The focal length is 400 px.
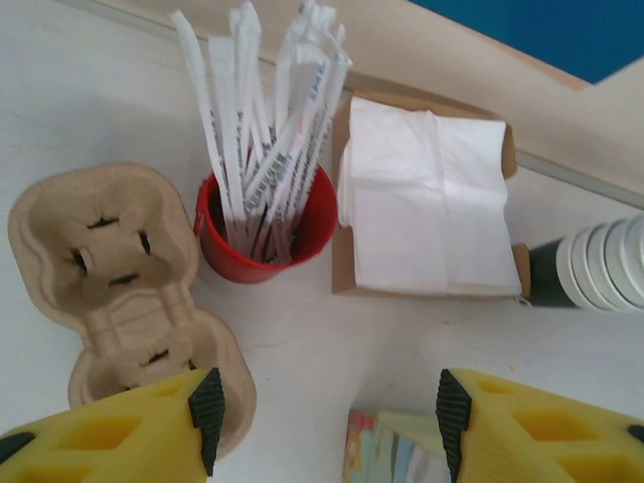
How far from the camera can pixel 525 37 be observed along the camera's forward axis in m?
0.377

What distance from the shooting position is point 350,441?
371mm

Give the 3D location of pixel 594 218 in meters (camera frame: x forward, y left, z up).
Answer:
(0.569, -0.394, 0.032)

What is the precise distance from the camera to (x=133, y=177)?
0.276 meters

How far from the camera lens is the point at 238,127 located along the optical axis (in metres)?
0.252

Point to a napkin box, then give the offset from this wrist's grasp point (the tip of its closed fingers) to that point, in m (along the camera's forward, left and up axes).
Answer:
[428,201], offset (0.326, -0.110, 0.076)

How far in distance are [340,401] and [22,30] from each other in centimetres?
45.7

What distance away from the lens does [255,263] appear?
0.894 feet

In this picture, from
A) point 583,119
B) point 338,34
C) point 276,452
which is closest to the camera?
point 338,34

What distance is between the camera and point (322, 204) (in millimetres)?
321

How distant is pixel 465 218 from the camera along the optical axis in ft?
1.420

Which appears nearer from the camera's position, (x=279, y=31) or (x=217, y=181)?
(x=217, y=181)

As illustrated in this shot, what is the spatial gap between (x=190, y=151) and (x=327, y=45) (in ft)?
0.705

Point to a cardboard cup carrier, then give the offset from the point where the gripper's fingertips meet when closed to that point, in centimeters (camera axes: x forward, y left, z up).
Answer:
(121,302), offset (16.3, 13.3, -0.5)

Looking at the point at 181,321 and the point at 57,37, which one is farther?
the point at 57,37

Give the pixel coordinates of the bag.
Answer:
(394, 456)

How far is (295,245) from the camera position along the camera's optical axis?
37.9cm

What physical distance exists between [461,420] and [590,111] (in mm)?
519

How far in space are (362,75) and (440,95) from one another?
9.7cm

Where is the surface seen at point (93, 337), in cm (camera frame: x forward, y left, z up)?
(24.8, 14.5, -6.1)
